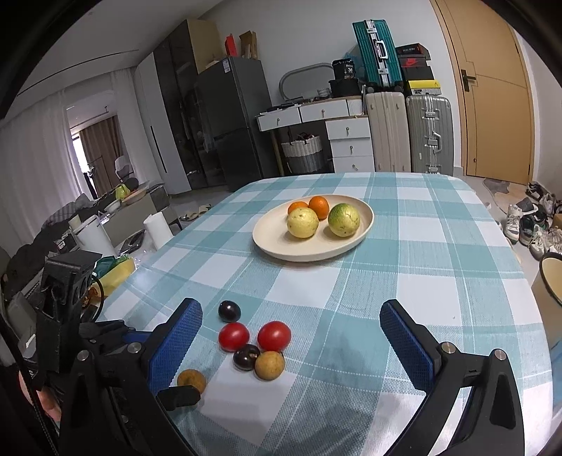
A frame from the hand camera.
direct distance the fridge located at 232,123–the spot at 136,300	8 feet
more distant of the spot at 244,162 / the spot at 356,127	The spot at 244,162
